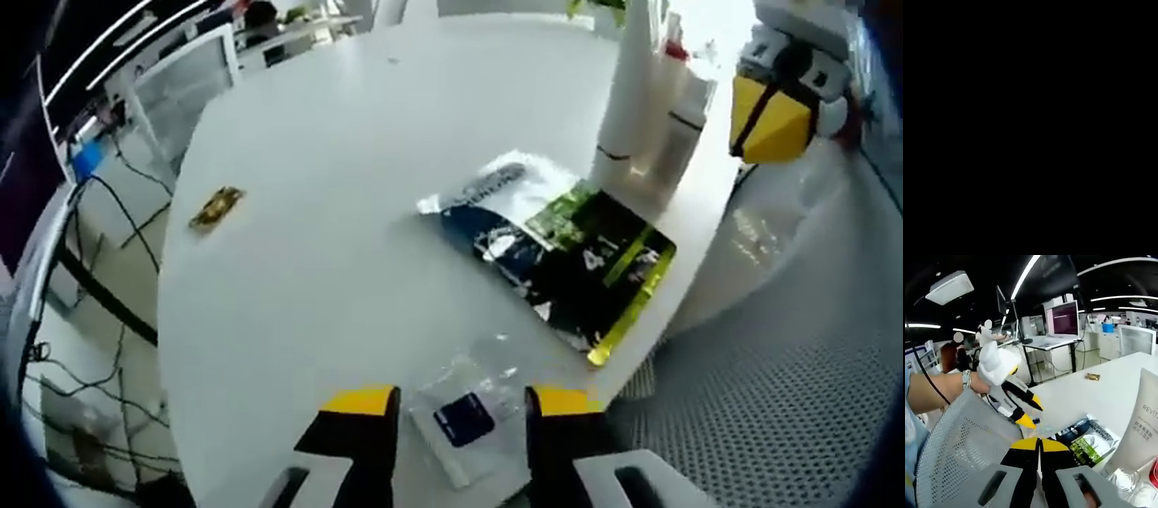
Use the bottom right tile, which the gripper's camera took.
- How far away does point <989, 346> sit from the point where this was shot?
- 17.7 centimeters.
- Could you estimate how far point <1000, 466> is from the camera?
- 5.1 centimeters.
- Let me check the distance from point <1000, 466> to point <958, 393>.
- 23.1 centimeters.
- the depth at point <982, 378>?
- 21.5 centimeters.
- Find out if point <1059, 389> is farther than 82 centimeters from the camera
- No.
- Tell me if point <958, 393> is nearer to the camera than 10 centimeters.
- No.
